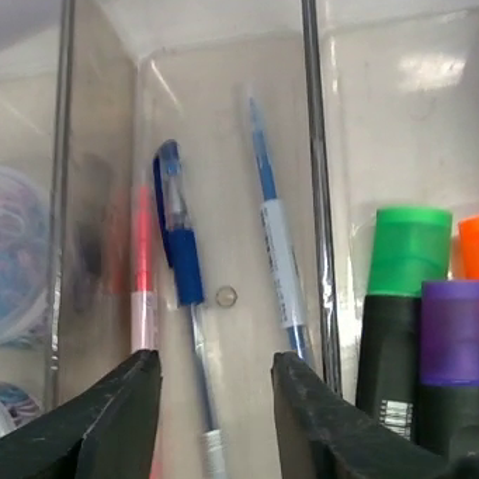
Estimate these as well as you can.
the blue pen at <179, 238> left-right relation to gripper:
left
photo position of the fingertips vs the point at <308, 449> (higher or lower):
higher
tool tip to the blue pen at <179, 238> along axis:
3 inches
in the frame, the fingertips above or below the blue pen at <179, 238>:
below
